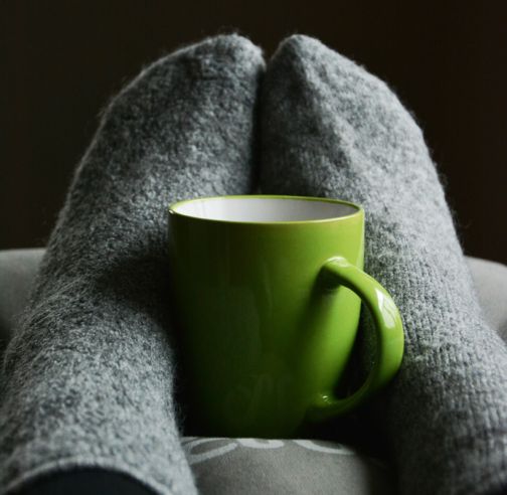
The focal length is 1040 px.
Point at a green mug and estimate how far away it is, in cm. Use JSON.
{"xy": [274, 310], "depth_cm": 44.4}
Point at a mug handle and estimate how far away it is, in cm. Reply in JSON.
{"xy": [383, 337], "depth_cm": 44.1}
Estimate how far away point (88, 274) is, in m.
0.499
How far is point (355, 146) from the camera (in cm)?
62.5
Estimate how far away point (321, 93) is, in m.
0.653
